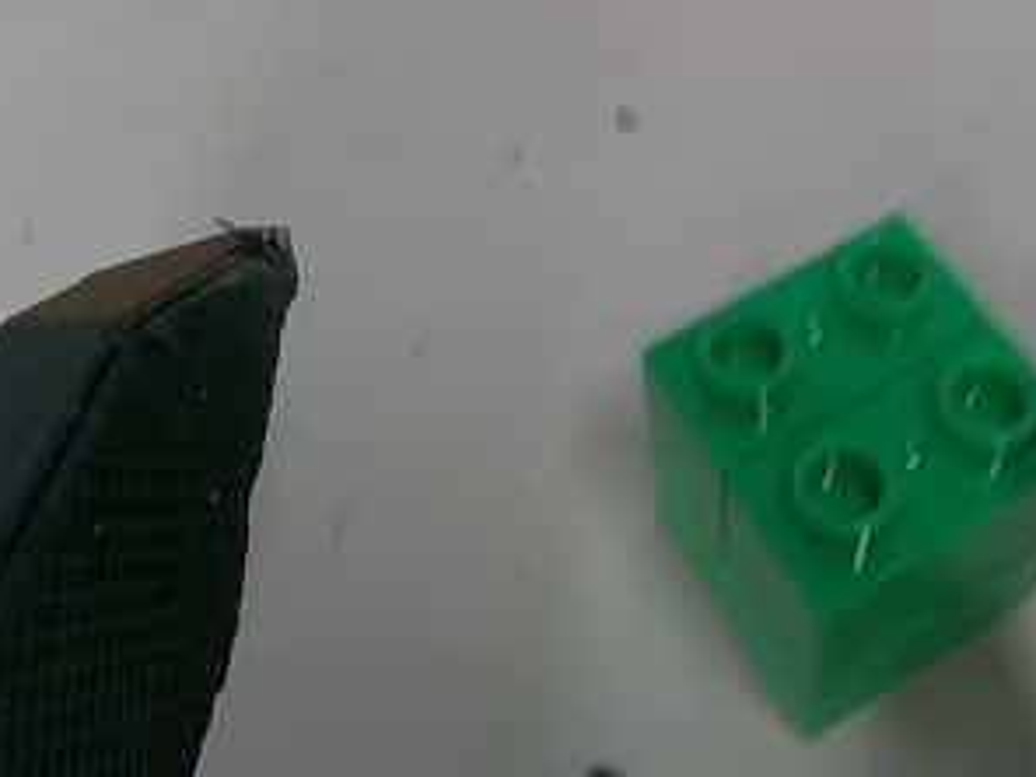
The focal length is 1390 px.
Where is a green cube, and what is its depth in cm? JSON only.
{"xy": [869, 467], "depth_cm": 12.0}
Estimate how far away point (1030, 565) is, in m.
0.134
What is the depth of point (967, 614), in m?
0.134
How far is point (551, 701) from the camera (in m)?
0.137
